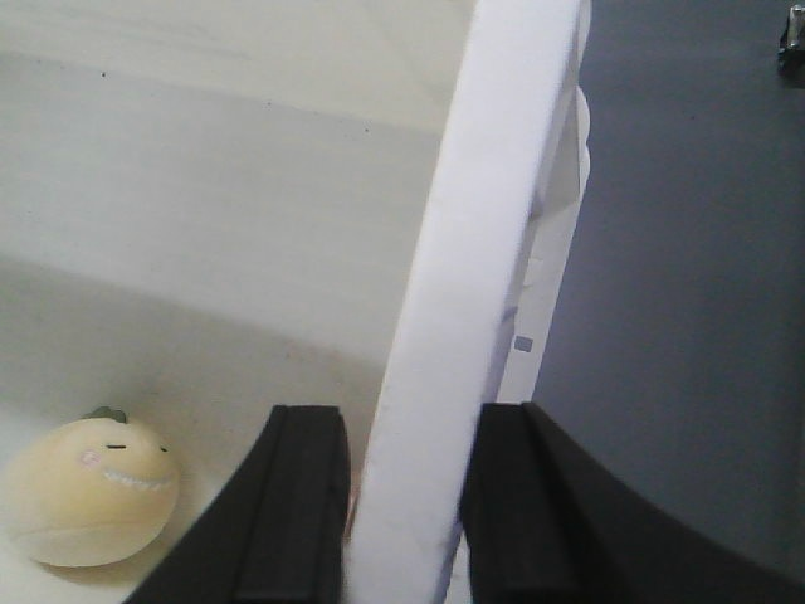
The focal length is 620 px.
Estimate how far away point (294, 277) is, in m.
0.348
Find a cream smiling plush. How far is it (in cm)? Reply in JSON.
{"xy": [91, 491], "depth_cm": 27.6}
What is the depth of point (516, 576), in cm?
7.4
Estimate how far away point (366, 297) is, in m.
0.338
